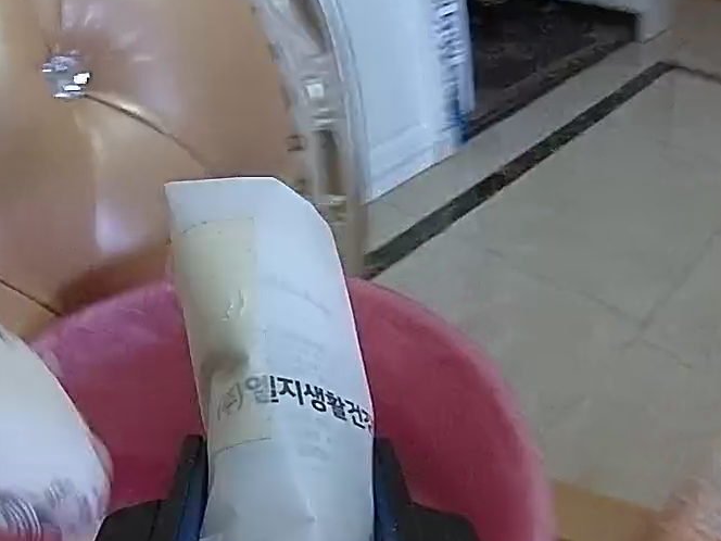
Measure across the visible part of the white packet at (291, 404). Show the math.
Real size: about 2.9 cm
Edges: (203, 414), (369, 396)
Size in the image = sqrt((369 - 203)^2 + (414 - 396)^2) = 167 px
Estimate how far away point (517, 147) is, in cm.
195.0
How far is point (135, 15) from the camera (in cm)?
33.1
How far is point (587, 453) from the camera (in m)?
1.086
